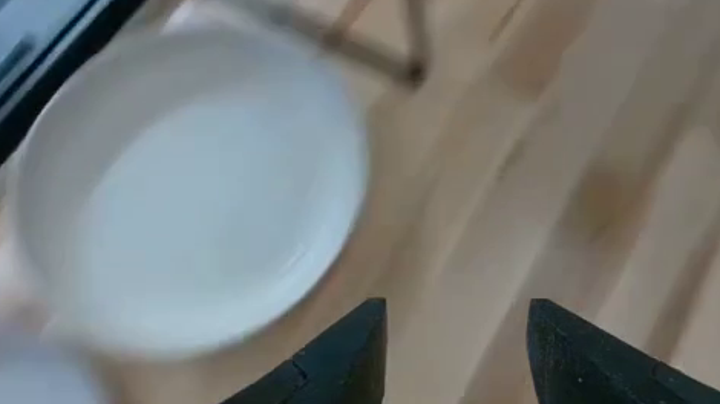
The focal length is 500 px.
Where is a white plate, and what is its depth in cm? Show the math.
Location: (192, 170)
Edge pixels: (16, 225), (366, 155)
Size in the image = √((366 − 16)² + (225 − 155)²) = 357 px
Real size ≈ 19.8 cm
Depth = focal length × real size ÷ size in the image = 500 × 19.8 ÷ 357 = 27.7 cm
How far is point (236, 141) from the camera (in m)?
0.309
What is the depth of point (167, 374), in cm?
27.0
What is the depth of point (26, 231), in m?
0.271
